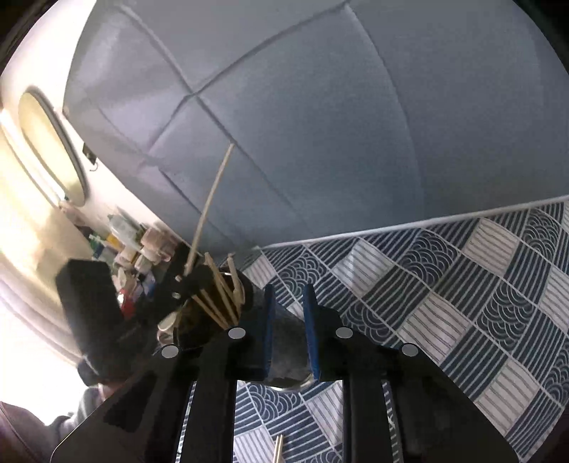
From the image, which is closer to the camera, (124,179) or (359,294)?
(359,294)

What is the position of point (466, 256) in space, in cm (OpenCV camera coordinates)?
(25.3, 2.6, 22.5)

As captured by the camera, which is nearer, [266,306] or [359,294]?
[266,306]

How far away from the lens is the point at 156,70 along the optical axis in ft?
0.636

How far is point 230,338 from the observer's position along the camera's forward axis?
0.077 metres

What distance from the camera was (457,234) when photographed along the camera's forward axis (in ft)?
0.817

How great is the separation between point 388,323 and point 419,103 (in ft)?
0.858

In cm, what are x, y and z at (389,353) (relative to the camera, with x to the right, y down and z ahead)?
(3.8, 4.2, 6.4)

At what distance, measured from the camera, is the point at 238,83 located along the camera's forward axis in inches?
7.95

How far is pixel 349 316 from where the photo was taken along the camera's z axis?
28.2cm

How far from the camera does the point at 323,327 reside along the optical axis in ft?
0.267

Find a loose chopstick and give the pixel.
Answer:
(278, 449)

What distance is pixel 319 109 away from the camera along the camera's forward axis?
8.21 inches

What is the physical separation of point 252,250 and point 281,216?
0.500 ft

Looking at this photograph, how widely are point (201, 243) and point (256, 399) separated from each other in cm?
41.3

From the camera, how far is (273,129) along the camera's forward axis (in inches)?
9.65

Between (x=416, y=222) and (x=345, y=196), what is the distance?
0.125 metres

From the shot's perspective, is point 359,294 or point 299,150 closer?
point 299,150
